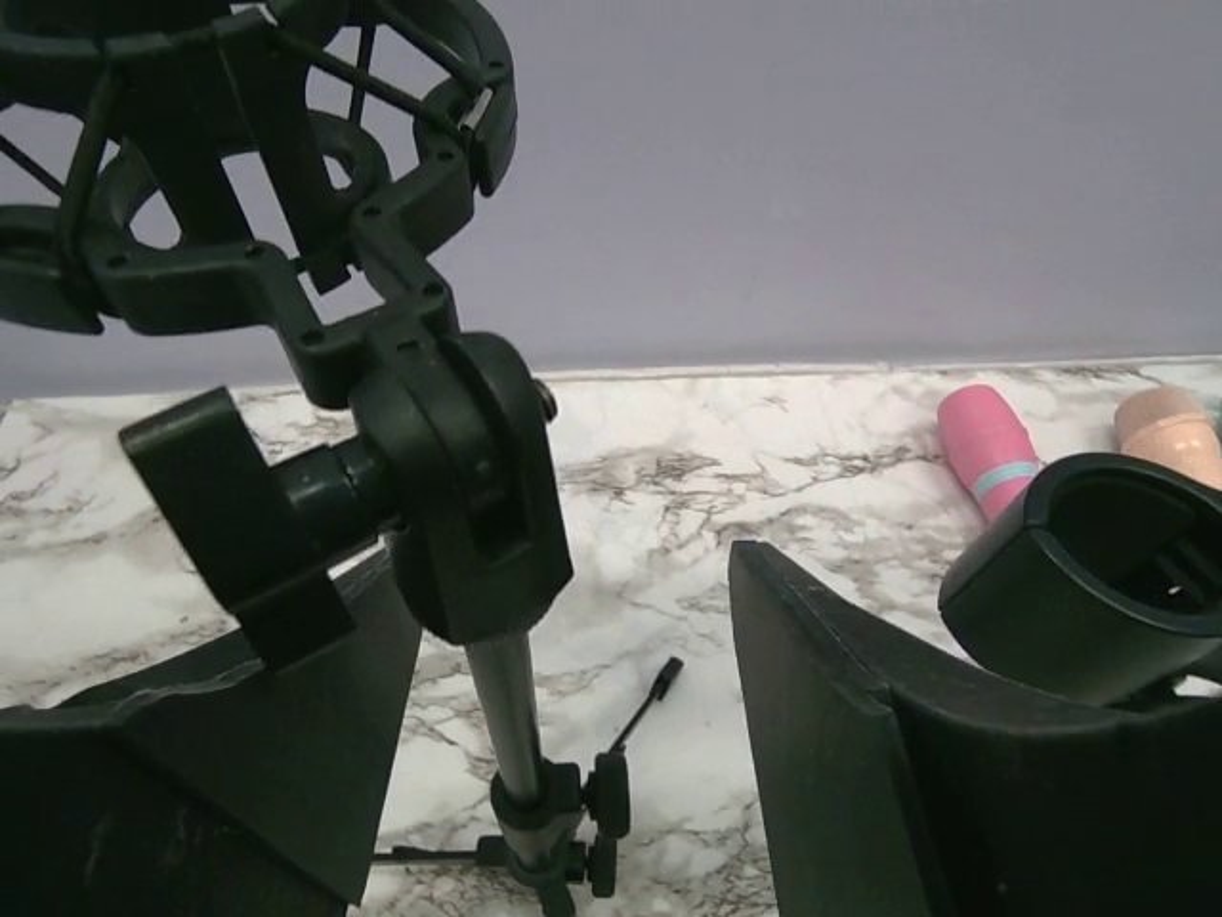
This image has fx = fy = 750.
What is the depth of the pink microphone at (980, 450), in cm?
41.6
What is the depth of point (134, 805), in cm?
5.8
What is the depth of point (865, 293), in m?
0.478
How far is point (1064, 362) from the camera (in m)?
0.532
